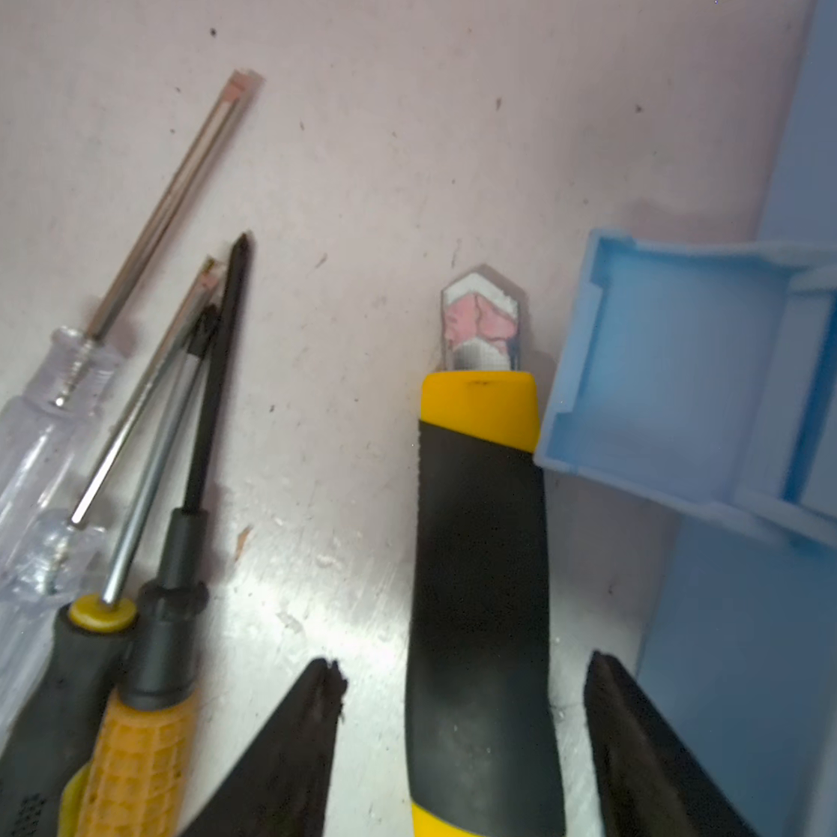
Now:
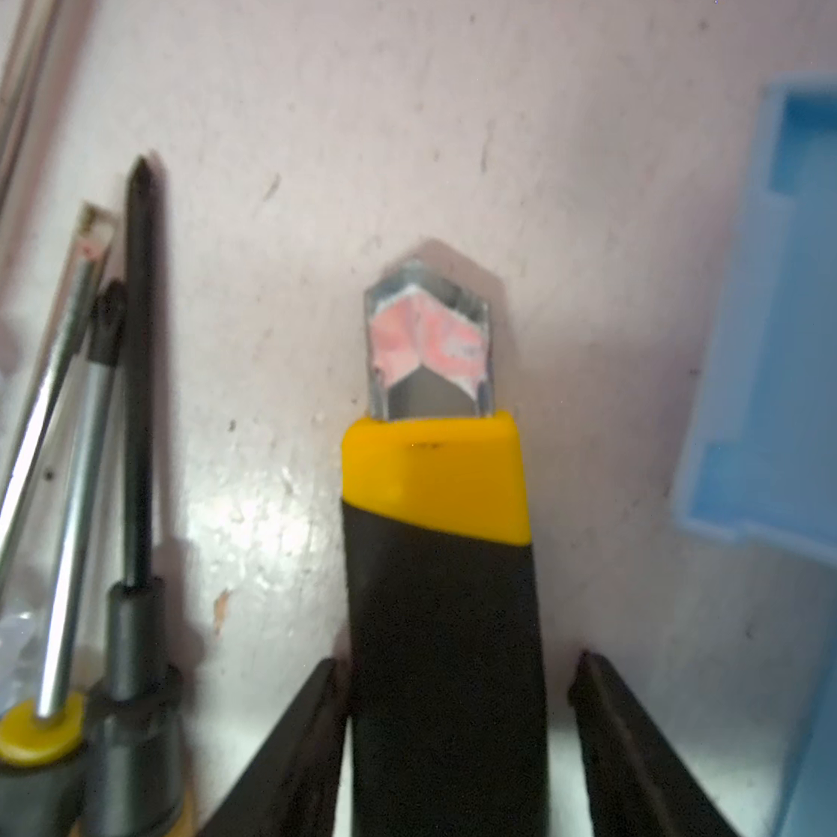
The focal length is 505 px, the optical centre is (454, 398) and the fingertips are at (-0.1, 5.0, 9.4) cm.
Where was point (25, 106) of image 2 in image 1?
[181, 196]
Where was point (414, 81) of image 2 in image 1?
[416, 210]
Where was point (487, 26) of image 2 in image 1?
[461, 186]
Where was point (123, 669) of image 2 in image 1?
[174, 567]
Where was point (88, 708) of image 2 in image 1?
[143, 596]
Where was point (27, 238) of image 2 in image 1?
[156, 274]
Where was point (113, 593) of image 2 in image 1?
[174, 514]
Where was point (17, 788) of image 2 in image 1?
[84, 647]
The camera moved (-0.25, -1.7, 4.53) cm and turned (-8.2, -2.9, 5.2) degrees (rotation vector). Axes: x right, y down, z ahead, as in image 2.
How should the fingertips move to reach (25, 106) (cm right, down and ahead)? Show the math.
Match in image 1: (181, 196)
Lens distortion: small
With the camera's turn undone = (181, 196) rotated by (8.2, 2.9, -5.2) degrees = (175, 140)
Parallax in x = 175 - 25 = 150 px
Pixels from centre = 175 - 454 = -279 px
Depth = (focal length * move right - pixels from centre * move ahead) / parallax = (505 * (-0.25) - (-279) * 4.53) / 150 = (-126.25 - (-1263.87)) / 150 = 1137.62 / 150 = 7.6 cm
Right of the camera ~ -6.5 cm
Down from the camera ~ -4.1 cm
Offset = (right, down, depth) - fingertips = (-6.5, -4.1, 7.6) - (-0.1, 5.0, 9.4) = (-6.4, -9.1, -1.8) cm
Between the fingers? no
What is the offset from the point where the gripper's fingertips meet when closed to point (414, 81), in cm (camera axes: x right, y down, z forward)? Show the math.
Match in image 1: (416, 210)
Lens distortion: small
With the camera's turn undone = (416, 210) rotated by (8.2, 2.9, -5.2) degrees = (419, 127)
Parallax in y = 127 - 81 = 46 px
Pixels from centre = 127 - 398 = -271 px
Depth = (focal length * move down - pixels from centre * move ahead) / parallax = (505 * (-1.7) - (-271) * 4.53) / 46 = (-858.5 - (-1227.63)) / 46 = 369.13 / 46 = 8.0 cm
Right of the camera ~ -0.6 cm
Down from the camera ~ -4.7 cm
Offset = (right, down, depth) - fingertips = (-0.6, -4.7, 8.0) - (-0.1, 5.0, 9.4) = (-0.5, -9.7, -1.4) cm
Between the fingers? no
